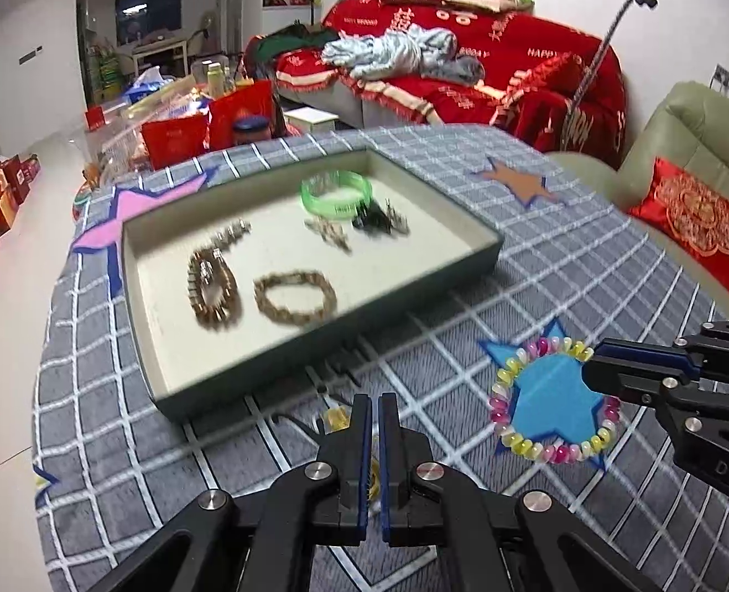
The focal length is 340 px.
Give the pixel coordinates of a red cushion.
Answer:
(698, 225)

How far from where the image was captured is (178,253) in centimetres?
28.4

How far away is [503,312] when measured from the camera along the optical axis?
26.3 centimetres

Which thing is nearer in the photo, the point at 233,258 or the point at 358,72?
the point at 233,258

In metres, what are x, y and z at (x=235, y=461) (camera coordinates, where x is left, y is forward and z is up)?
(0.074, 0.167, -0.092)

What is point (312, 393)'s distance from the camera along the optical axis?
20.2 centimetres

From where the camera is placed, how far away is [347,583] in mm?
126

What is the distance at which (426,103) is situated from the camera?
1.205m

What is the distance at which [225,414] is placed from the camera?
186mm

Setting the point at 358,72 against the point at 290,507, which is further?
the point at 358,72

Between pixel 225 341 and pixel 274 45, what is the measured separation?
286.9 cm

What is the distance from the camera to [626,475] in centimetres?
16.3

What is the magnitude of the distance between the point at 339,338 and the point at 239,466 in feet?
0.338

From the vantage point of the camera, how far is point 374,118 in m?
1.511

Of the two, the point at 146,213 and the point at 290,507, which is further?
the point at 146,213

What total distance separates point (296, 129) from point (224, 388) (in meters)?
1.090

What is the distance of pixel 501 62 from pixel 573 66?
25.23 inches

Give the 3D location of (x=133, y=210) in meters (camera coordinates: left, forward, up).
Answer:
(0.284, 0.342, 0.109)
